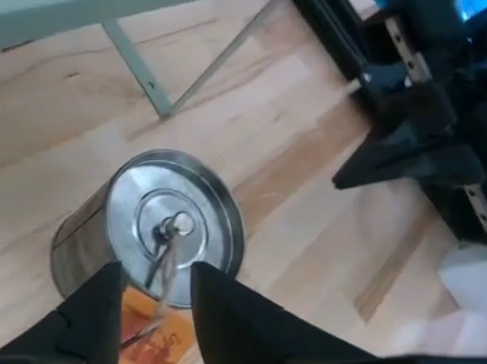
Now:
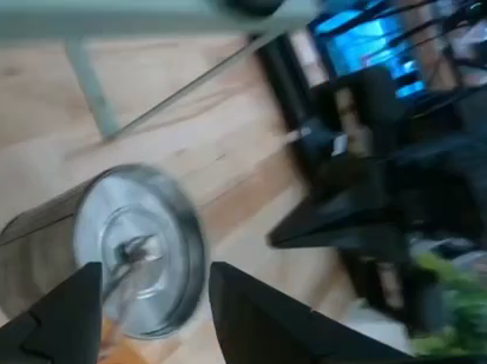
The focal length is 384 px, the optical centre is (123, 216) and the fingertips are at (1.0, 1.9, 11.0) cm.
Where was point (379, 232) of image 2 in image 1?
[453, 154]
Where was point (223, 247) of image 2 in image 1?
[294, 200]
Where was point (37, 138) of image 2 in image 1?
[100, 126]
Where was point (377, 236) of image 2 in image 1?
[453, 158]
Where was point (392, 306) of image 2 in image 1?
out of view
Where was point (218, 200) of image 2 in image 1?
[282, 157]
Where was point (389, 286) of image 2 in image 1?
[481, 212]
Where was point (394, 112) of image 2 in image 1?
[445, 27]
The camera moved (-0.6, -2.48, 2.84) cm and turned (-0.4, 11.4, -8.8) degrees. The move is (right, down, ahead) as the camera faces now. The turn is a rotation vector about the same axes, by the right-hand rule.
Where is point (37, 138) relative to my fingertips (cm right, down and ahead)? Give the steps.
Match in image 1: (100, 126)
Lens distortion: small
Without the rotation = (100, 126) rotated by (0.4, -11.4, 8.8) degrees = (37, 112)
Disparity in y = 112 − 138 = -26 px
Pixels from centre = 112 − 216 = -104 px
Depth = (focal length × move down − pixels from centre × move ahead) ÷ disparity = (384 × (-2.48) − (-104) × 2.84) ÷ (-26) = (-952.32 − (-295.36)) ÷ (-26) = -656.96 ÷ (-26) = 25.3 cm
Right of the camera = (x − centre x) × depth ÷ focal length = (37 − 123) × 25.3 ÷ 384 = -5.7 cm
Down from the camera = (y − centre y) × depth ÷ focal length = (138 − 216) × 25.3 ÷ 384 = -5.1 cm
Offset = (right, down, depth) − fingertips = (-5.7, -5.1, 25.3) − (1.0, 1.9, 11.0) = (-6.7, -7.0, 14.3) cm
Between the fingers? no
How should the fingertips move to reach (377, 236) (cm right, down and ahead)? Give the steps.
Match in image 1: (453, 158)
Lens distortion: small
Without the rotation = (453, 158) rotated by (0.4, -11.4, 8.8) degrees = (343, 202)
Disparity in x = 343 − 377 = -34 px
Pixels from centre = 343 − 123 = 220 px
Depth = (focal length × move right − pixels from centre × move ahead) ÷ disparity = (384 × (-0.6) − 220 × 2.84) ÷ (-34) = (-230.4 − 624.8) ÷ (-34) = -855.2 ÷ (-34) = 25.2 cm
Right of the camera ≈ 16.9 cm
Down from the camera ≈ 1.3 cm
Offset = (right, down, depth) − fingertips = (16.9, 1.3, 25.2) − (1.0, 1.9, 11.0) = (15.9, -0.6, 14.2) cm
Between the fingers? no
